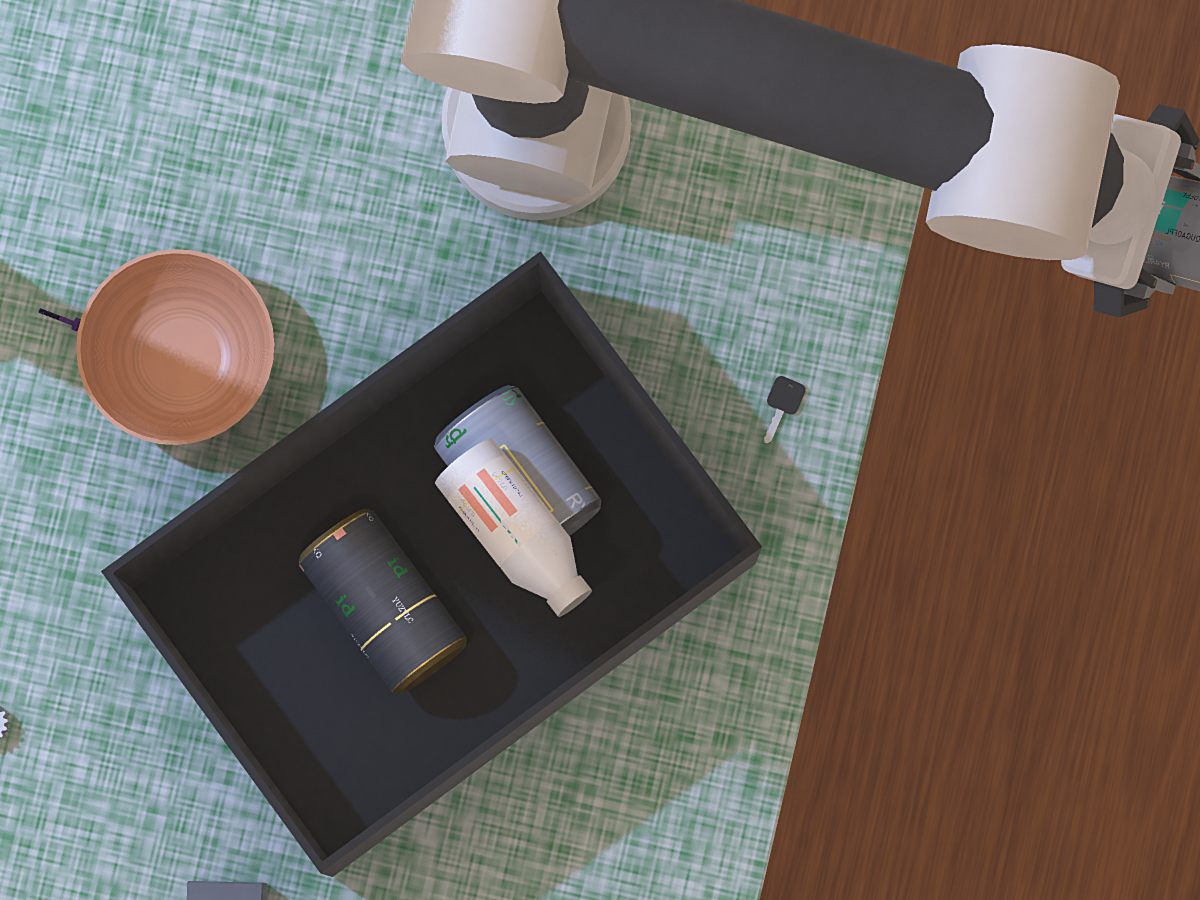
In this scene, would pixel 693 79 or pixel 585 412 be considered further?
pixel 585 412

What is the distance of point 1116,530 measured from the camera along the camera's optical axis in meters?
3.73

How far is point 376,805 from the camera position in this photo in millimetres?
2759

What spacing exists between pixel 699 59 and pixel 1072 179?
25.1 cm

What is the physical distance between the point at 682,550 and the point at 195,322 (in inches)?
15.49

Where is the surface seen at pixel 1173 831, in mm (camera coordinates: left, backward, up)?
(-553, -3694, -368)

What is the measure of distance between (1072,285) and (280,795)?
1313 millimetres

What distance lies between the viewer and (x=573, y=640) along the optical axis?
109.23 inches

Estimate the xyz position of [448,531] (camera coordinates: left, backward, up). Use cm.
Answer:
(11.0, -278.5, -5.9)

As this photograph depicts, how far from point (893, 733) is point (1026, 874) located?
0.609 ft

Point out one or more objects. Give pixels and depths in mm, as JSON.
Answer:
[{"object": "bowl", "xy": [175, 347], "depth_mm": 2802}, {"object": "key", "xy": [783, 401], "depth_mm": 2797}]

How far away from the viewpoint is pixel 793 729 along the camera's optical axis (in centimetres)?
276.9

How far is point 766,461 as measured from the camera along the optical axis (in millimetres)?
2795

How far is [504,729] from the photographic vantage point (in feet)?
8.69

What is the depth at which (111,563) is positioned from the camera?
266.4cm

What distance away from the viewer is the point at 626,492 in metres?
2.79

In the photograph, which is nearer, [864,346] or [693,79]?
[693,79]
